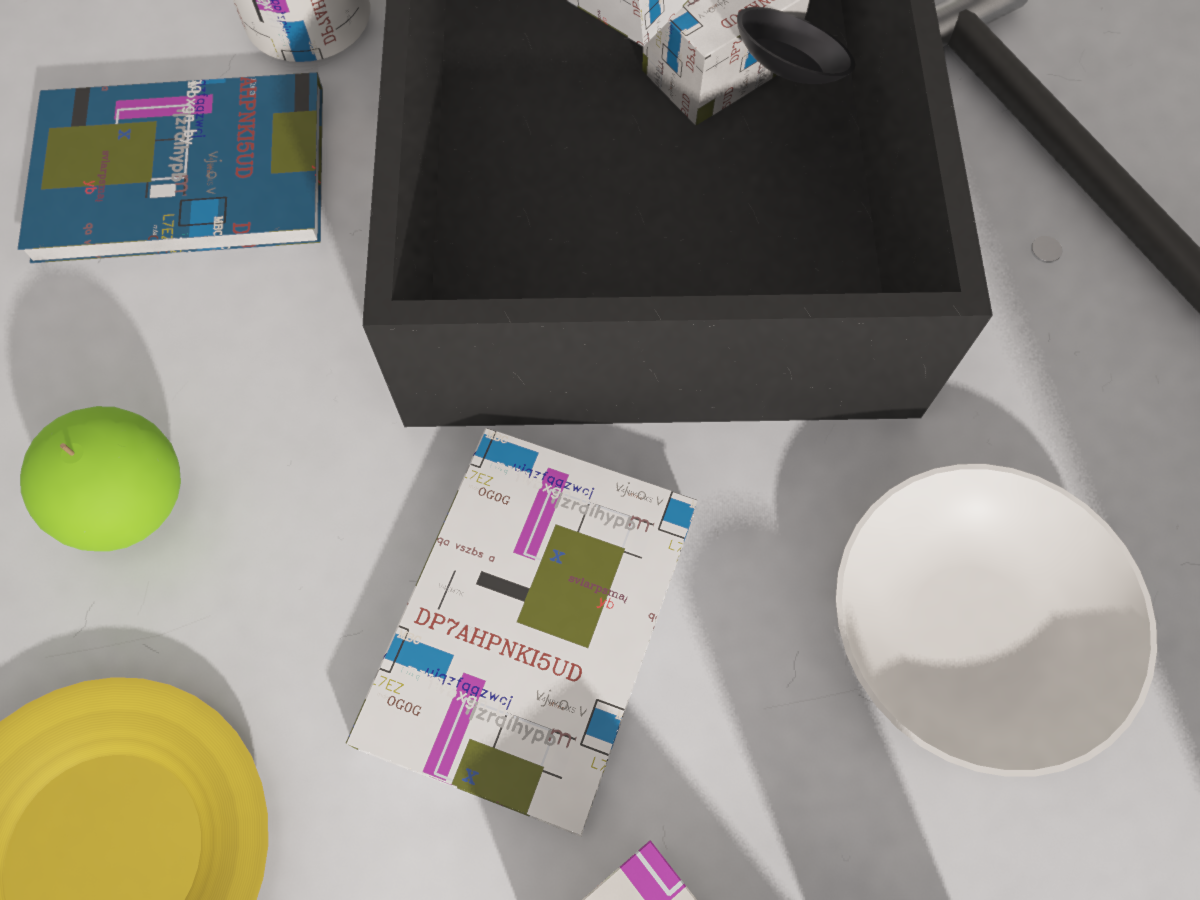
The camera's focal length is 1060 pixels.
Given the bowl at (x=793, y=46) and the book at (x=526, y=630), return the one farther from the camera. The bowl
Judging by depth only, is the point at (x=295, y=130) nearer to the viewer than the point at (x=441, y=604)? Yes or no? No
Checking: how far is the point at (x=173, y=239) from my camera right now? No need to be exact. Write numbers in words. Twenty-five inches
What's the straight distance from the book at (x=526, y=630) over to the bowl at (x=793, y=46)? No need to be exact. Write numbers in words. Fifteen inches
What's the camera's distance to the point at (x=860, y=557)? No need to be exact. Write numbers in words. Twenty-two inches
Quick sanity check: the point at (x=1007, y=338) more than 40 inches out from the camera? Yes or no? No
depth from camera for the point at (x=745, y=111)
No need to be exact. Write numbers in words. Twenty-seven inches
